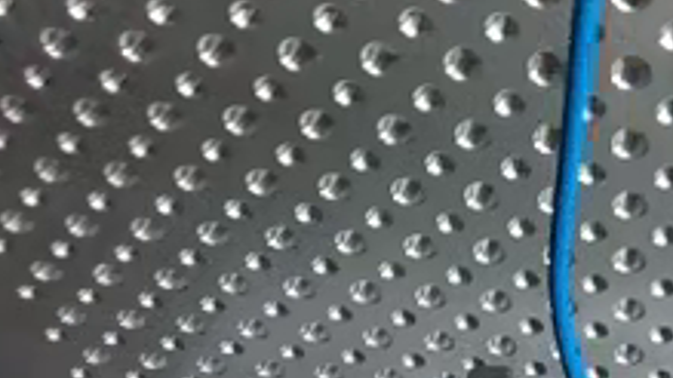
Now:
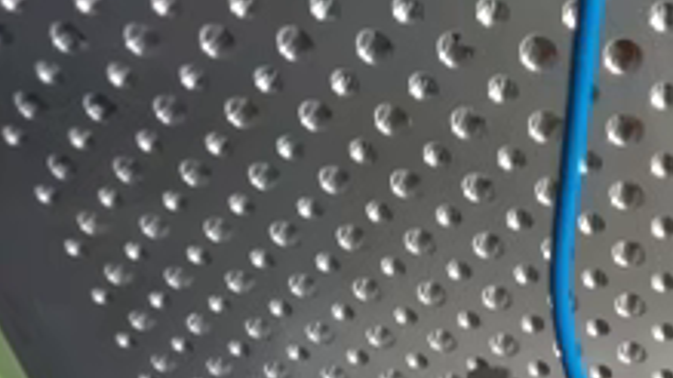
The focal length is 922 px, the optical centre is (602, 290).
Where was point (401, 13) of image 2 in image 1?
out of view
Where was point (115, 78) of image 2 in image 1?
[0, 7]
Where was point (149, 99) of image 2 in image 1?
[38, 31]
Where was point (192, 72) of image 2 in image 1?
[83, 1]
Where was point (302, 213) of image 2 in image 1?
[210, 156]
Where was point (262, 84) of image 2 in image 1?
[160, 14]
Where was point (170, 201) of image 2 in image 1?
[68, 142]
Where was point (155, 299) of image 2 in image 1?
[57, 248]
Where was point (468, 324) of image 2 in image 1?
[392, 275]
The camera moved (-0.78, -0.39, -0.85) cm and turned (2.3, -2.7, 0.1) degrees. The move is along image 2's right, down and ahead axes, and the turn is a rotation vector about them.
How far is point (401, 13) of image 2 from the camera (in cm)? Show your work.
Match in image 1: out of view, so can't triangulate
Depth ≈ 21.6 cm
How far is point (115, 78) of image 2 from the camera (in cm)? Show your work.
Match in image 1: (0, 7)
Lens distortion: small
Corrected for the turn = (0, 7) rotated by (-2.3, 2.7, -0.1) degrees = (66, 55)
Disparity in x = 66 − 115 = -49 px
Pixels from centre = 66 − 602 = -536 px
Depth = (focal length × move right − pixels from centre × move ahead) ÷ disparity = (922 × (-0.78) − (-536) × (-0.85)) ÷ (-49) = (-719.16 − 455.6) ÷ (-49) = -1174.76 ÷ (-49) = 24.0 cm
